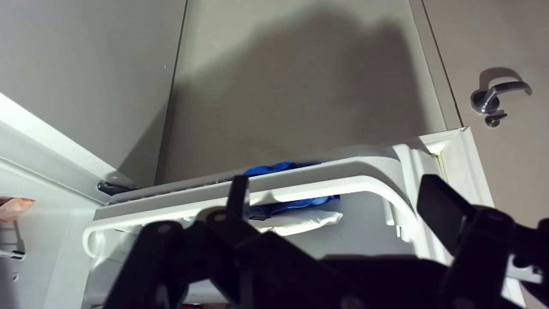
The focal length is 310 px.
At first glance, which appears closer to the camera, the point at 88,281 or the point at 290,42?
the point at 88,281

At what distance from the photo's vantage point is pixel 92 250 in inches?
22.94

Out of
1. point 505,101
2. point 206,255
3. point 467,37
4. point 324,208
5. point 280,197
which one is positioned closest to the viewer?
point 206,255

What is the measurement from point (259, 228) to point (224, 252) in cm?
29.2

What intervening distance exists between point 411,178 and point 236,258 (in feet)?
1.131

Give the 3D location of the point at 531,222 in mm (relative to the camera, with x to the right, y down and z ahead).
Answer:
(603, 159, 745)

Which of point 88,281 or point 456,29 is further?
point 456,29

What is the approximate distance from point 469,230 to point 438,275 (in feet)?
0.082

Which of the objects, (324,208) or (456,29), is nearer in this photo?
(324,208)

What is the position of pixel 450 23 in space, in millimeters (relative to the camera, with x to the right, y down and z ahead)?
(555, -420, 1005)

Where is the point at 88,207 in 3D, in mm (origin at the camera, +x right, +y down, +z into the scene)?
(-437, 123, 733)

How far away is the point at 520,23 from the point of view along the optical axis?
3.193ft

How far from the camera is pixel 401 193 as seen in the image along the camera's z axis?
36.6 cm

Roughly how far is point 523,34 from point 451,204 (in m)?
1.132

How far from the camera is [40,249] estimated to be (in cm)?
71.0

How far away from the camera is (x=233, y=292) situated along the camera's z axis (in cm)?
10.6

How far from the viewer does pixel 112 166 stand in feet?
2.197

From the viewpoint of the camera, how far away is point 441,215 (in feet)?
0.461

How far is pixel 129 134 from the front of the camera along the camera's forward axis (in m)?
0.740

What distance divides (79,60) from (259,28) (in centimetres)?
64.5

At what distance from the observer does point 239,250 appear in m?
0.094

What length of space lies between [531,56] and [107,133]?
1.154 meters

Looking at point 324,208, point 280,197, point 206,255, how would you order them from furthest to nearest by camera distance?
point 324,208 > point 280,197 > point 206,255
